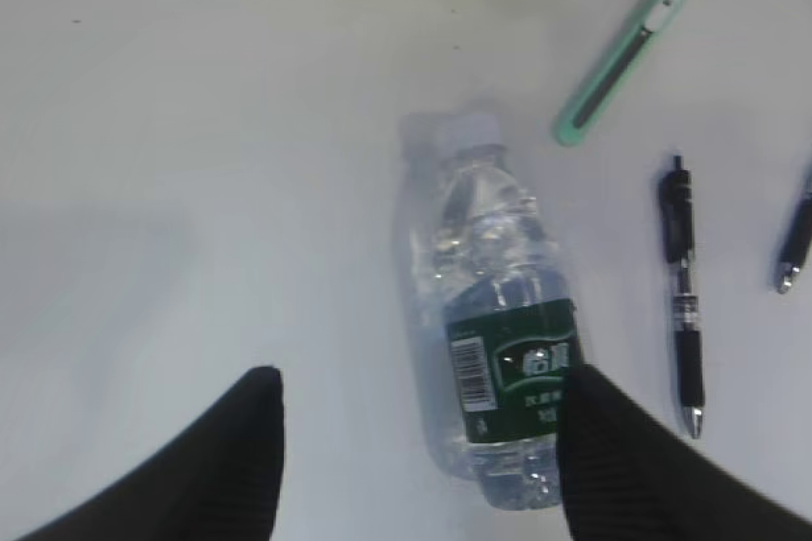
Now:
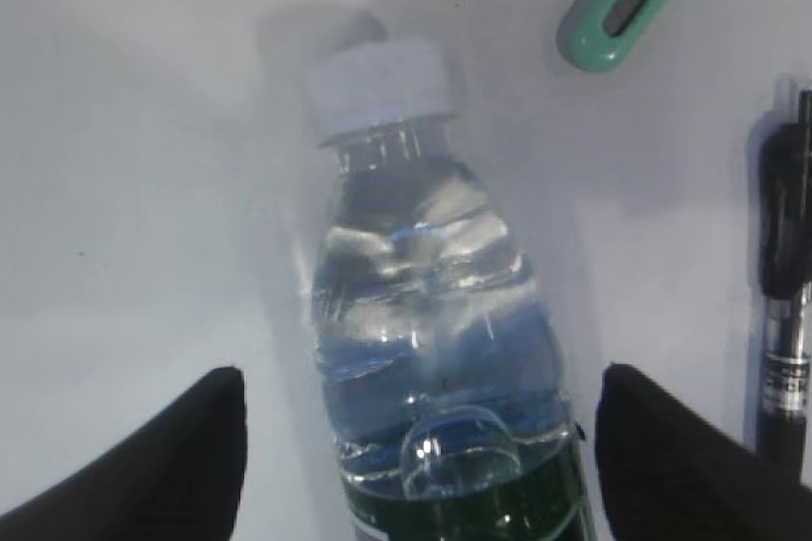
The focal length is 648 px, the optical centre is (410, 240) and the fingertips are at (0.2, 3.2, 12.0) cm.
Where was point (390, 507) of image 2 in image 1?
[481, 319]
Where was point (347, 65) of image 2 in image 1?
[452, 125]
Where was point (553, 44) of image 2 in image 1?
[548, 133]
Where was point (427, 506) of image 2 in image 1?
[500, 314]
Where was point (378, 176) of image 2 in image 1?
[468, 173]
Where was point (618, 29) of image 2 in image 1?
[579, 124]
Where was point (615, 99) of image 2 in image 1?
[581, 160]
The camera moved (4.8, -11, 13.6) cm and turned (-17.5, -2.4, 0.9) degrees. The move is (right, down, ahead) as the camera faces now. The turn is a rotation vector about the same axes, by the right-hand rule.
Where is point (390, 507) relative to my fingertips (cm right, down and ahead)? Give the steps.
In image 1: (481, 319)
Lens distortion: small
Without the rotation = (481, 319) rotated by (17.5, 2.4, -0.9) degrees = (509, 118)
Parallax in y = 118 − 507 = -389 px
Pixels from centre = 118 − 240 = -122 px
Depth = (focal length × move down − pixels from centre × move ahead) / parallax = (648 × (-11) − (-122) × 13.6) / (-389) = (-7128 − (-1659.2)) / (-389) = -5468.8 / (-389) = 14.1 cm
Right of the camera = (x − centre x) × depth / focal length = (390 − 410) × 14.1 / 648 = -0.4 cm
Down from the camera = (y − centre y) × depth / focal length = (507 − 240) × 14.1 / 648 = 5.8 cm
From the fingertips = (right, down, depth) − fingertips = (-0.4, 5.8, 14.1) − (0.2, 3.2, 12.0) = (-0.6, 2.6, 2.1) cm
If I closed now, would that point be between the fingertips? no
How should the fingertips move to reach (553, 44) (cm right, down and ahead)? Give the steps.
In image 1: (548, 133)
Lens distortion: small
Without the rotation = (548, 133) rotated by (17.5, 2.4, -0.9) degrees = (590, -94)
Parallax in y = -94 − 44 = -138 px
Pixels from centre = -94 − 240 = -334 px
Depth = (focal length × move down − pixels from centre × move ahead) / parallax = (648 × (-11) − (-334) × 13.6) / (-138) = (-7128 − (-4542.4)) / (-138) = -2585.6 / (-138) = 18.7 cm
Right of the camera = (x − centre x) × depth / focal length = (553 − 410) × 18.7 / 648 = 4.1 cm
Down from the camera = (y − centre y) × depth / focal length = (44 − 240) × 18.7 / 648 = -5.7 cm
From the fingertips = (right, down, depth) − fingertips = (4.1, -5.7, 18.7) − (0.2, 3.2, 12.0) = (3.9, -8.9, 6.7) cm
If I closed now, would that point be between the fingertips? no
